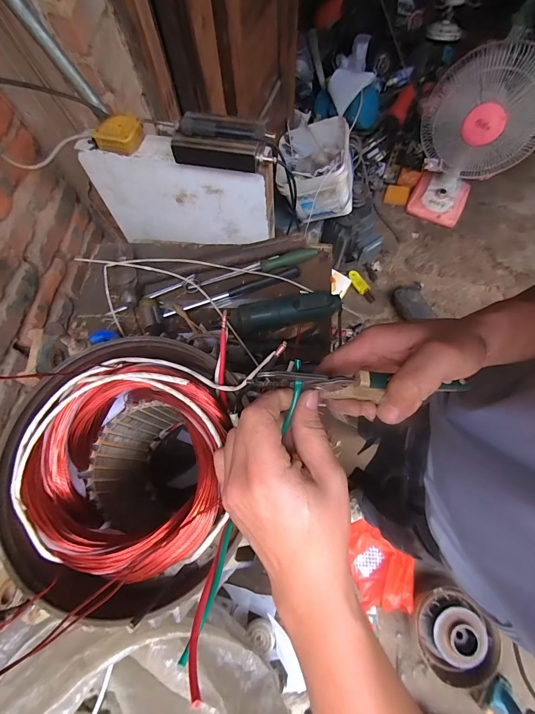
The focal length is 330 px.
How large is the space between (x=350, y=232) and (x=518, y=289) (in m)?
0.841

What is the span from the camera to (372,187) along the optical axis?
1586mm

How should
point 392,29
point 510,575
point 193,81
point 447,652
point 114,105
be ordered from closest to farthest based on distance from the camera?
point 510,575 < point 114,105 < point 193,81 < point 447,652 < point 392,29

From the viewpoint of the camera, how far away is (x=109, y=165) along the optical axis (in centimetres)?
61.8

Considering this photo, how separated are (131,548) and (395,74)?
2.035m

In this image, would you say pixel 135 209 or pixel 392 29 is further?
pixel 392 29

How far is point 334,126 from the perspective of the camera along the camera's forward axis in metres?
1.041

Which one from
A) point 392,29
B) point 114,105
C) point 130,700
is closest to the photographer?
point 130,700

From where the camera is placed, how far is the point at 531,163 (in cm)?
151.7

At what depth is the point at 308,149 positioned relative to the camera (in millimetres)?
1101

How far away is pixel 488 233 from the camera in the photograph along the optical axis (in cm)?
147.6

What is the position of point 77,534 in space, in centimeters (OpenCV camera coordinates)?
(-14.6, 13.5, 25.5)

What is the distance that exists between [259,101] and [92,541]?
3.899 feet

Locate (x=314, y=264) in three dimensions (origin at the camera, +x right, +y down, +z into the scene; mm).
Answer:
(86, -169, 610)

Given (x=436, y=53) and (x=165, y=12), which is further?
(x=436, y=53)

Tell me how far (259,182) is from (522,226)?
1.504 meters

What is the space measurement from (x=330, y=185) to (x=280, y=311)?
660mm

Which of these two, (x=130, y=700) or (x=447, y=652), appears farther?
(x=447, y=652)

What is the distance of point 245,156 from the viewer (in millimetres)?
530

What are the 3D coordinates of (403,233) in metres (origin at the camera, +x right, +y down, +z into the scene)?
(0.628, -0.570, 1.538)

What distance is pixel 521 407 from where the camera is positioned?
25.9cm

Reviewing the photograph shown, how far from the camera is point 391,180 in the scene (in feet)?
5.186

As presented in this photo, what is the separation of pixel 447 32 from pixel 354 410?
6.929ft
